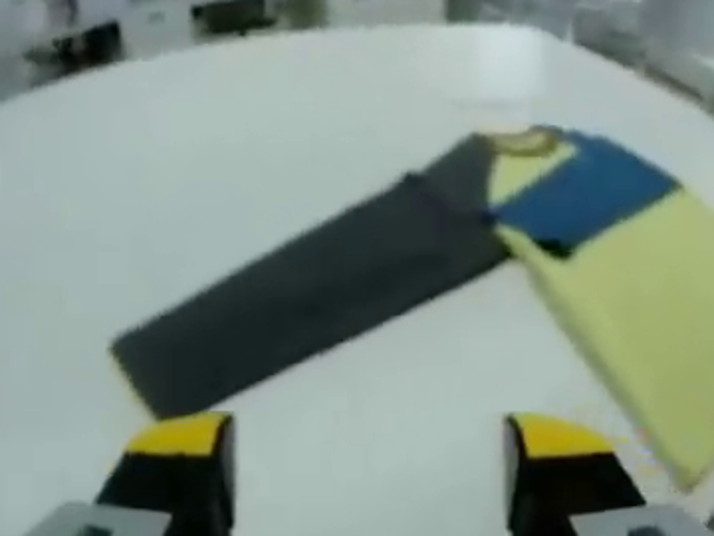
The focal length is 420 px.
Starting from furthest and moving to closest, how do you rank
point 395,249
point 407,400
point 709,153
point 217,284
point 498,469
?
point 709,153 → point 395,249 → point 217,284 → point 407,400 → point 498,469

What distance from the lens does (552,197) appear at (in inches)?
16.15

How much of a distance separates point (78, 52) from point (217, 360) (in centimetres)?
446.4

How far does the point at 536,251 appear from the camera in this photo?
1.123 ft

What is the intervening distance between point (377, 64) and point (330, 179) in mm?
438

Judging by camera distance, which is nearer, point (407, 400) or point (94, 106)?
point (407, 400)

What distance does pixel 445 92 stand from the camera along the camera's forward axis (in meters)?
0.638

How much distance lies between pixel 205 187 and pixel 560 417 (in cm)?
38.4

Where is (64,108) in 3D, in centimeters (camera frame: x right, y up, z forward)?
(-57.1, 29.7, 62.9)

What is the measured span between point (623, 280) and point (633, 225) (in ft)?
0.337

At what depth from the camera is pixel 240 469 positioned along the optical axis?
21.2cm

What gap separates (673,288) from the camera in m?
0.312

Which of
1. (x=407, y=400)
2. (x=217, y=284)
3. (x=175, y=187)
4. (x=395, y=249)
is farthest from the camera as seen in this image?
(x=175, y=187)

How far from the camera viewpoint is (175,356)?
10.42 inches

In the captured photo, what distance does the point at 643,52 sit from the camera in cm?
256.3

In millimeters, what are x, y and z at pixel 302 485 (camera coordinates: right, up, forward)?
(-30, -119, 208)

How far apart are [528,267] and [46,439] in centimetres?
38.9

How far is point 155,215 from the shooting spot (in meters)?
0.379

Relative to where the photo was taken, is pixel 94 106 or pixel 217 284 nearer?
pixel 217 284

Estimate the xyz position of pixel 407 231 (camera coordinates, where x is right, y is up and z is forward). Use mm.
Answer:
(44, 32, 366)

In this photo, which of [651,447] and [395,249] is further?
[395,249]

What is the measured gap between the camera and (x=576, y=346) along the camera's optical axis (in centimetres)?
27.5

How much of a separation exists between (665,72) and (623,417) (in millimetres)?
5443
